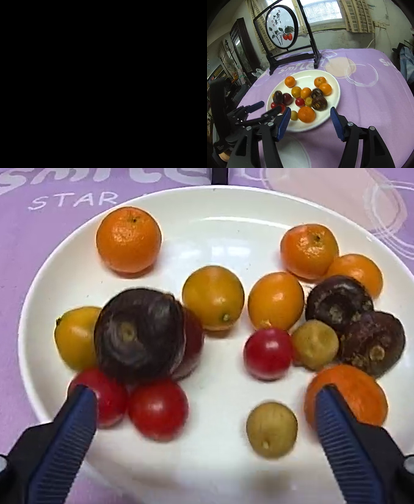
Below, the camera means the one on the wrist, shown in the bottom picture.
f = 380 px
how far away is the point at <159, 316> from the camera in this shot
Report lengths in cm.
16.3 cm
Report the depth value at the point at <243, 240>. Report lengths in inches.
11.2 in
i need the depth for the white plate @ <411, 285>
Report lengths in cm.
23.2 cm
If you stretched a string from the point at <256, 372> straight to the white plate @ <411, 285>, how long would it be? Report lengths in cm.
13.0 cm
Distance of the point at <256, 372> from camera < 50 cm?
yes
